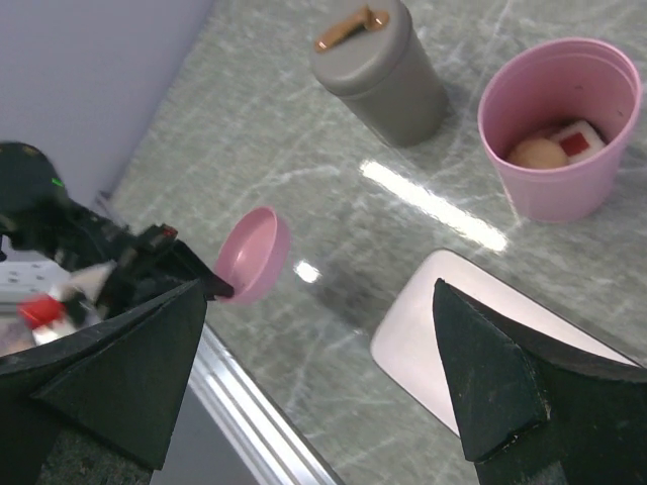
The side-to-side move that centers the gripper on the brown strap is 4.3 centimetres to the right.
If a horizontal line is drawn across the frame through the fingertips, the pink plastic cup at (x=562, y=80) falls above it.
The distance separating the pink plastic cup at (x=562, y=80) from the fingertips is 31.8 centimetres.
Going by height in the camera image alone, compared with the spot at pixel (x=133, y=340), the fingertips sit higher.
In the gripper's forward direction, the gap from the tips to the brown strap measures 30.8 centimetres.
